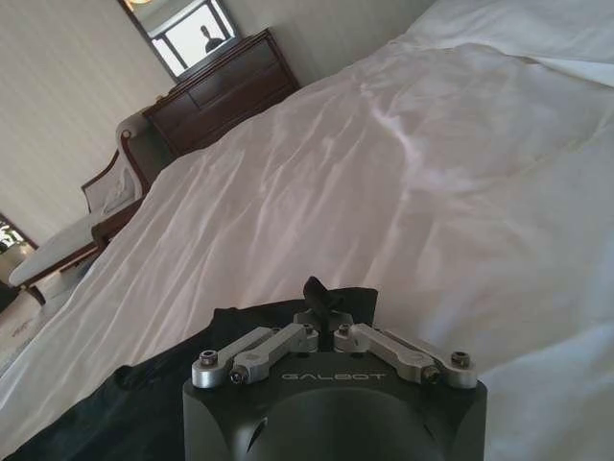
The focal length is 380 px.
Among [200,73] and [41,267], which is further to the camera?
[41,267]

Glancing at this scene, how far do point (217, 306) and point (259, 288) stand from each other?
0.064 metres

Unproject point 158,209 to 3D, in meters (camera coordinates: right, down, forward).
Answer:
(-0.420, -0.070, 1.095)

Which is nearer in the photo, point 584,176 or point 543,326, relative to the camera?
point 543,326

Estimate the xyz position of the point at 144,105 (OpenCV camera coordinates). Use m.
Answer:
(-1.336, -1.090, 3.152)

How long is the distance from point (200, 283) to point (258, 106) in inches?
95.76

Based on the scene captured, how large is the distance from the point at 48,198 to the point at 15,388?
3541mm

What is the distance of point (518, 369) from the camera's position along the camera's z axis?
247 millimetres

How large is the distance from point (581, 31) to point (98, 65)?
3.391 meters

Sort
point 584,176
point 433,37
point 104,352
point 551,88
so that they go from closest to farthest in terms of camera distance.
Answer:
point 584,176 → point 551,88 → point 104,352 → point 433,37

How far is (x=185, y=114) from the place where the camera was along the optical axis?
2787mm

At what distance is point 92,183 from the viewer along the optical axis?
335.4 cm

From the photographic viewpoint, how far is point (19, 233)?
365.3 cm

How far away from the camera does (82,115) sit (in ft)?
10.391

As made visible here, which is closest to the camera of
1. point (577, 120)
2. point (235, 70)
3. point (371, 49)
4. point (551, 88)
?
point (577, 120)

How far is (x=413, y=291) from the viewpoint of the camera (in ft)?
1.152

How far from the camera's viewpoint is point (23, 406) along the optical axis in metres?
0.558

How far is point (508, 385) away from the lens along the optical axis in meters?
0.243

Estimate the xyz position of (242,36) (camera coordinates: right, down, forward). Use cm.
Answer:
(-47.1, -155.6, 292.4)

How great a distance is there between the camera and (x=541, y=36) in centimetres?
54.6

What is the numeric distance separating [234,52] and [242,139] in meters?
1.686

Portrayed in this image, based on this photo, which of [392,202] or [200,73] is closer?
[392,202]

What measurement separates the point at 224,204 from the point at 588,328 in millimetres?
665
